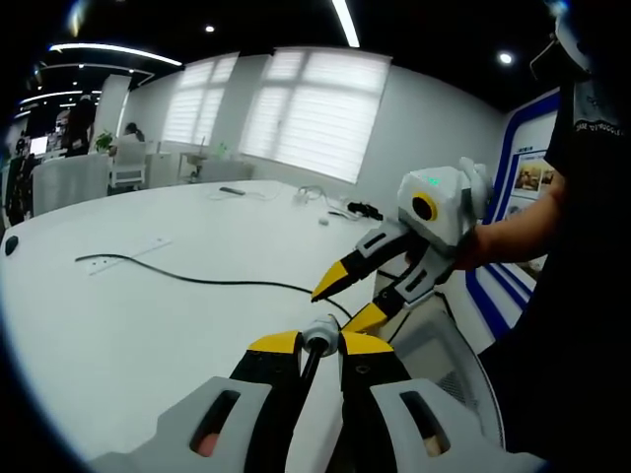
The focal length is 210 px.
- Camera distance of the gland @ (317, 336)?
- ~4.4 inches
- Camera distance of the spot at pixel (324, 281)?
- ~8.4 inches
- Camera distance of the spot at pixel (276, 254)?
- ~25.6 inches
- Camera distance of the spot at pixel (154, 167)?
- ~92.9 inches
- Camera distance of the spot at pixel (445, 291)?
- ~88.3 inches
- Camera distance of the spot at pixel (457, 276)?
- ~79.2 inches
